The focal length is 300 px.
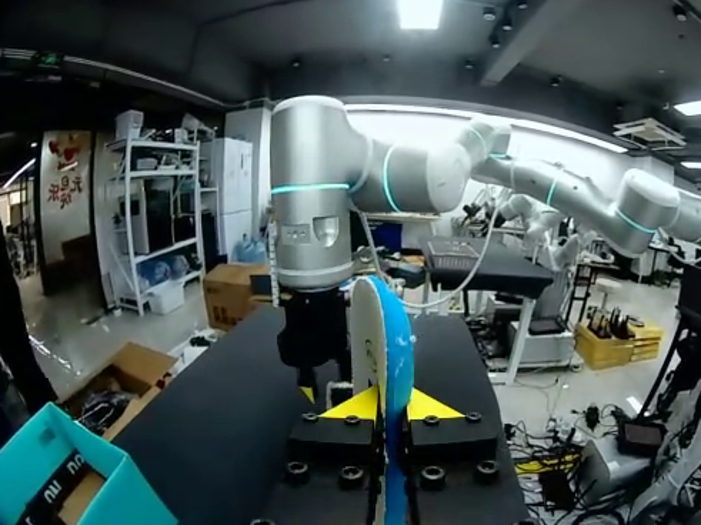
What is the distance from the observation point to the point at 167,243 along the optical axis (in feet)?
9.97

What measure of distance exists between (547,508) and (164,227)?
389.5 cm

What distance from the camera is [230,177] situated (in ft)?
13.57

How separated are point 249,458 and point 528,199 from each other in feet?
5.30

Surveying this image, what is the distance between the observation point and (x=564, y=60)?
8.864 feet

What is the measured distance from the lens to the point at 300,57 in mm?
4076

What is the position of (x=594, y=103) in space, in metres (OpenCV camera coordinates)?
(4.044, -2.902, 3.380)

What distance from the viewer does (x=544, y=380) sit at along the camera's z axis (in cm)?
159.3

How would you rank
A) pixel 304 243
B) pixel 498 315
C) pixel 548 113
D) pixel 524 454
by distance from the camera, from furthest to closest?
1. pixel 548 113
2. pixel 498 315
3. pixel 524 454
4. pixel 304 243

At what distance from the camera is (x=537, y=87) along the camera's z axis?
3.62 metres

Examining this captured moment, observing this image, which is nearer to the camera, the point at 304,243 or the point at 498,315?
the point at 304,243

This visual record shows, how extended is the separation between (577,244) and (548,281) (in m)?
0.43

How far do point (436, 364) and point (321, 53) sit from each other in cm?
487.1

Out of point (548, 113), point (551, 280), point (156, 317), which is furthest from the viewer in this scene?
point (548, 113)

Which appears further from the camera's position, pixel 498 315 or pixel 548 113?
pixel 548 113

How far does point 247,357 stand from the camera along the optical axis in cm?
68.2

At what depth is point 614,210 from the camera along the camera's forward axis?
1.454ft

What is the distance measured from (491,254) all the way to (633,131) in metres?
4.19

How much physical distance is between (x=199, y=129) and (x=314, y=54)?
2.13 meters

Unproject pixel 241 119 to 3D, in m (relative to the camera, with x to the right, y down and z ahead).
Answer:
(-1.985, -2.522, 4.678)

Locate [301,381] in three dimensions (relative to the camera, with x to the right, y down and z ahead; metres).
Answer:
(-0.079, 0.182, 0.437)

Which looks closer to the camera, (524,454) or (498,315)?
(524,454)

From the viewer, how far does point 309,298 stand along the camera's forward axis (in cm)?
36.6
